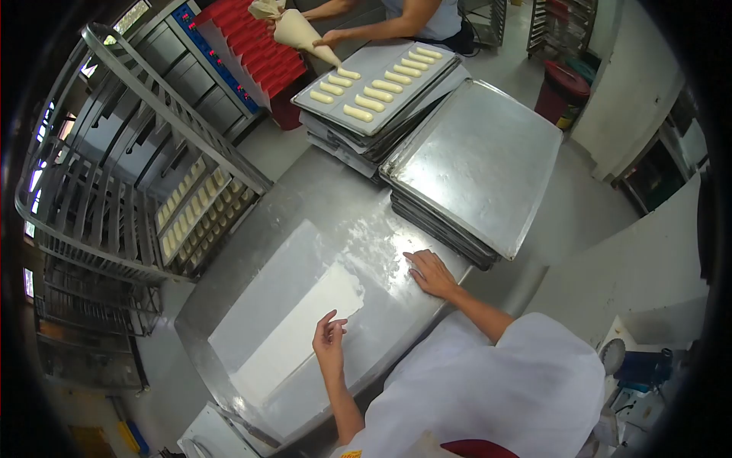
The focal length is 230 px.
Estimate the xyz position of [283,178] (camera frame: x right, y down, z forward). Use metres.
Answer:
(-0.278, -0.171, 0.810)

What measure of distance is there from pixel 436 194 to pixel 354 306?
0.348 meters

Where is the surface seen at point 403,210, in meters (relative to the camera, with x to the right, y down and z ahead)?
(0.119, -0.040, 0.625)

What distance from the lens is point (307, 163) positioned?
0.809m

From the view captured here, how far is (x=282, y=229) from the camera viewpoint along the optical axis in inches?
28.98

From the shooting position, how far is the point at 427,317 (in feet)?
1.782

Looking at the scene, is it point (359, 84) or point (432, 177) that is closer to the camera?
point (432, 177)

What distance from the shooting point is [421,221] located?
0.597m

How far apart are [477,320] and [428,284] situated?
156mm

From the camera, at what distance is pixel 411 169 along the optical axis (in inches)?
20.12

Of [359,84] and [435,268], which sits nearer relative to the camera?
[435,268]

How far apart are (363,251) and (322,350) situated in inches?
12.06

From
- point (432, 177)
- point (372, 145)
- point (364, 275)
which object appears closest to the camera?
point (432, 177)

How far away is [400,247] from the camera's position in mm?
630

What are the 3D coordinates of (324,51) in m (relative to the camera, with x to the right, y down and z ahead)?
(-0.111, -0.556, 0.588)

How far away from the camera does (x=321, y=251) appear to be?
678 mm

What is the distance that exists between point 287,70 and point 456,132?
1.454 metres

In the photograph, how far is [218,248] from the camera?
30.77 inches

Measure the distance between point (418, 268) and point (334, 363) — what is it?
0.297 meters

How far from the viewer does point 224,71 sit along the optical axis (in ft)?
4.622

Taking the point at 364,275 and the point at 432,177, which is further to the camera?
the point at 364,275

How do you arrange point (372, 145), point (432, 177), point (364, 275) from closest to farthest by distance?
point (432, 177), point (372, 145), point (364, 275)

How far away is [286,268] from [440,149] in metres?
0.544
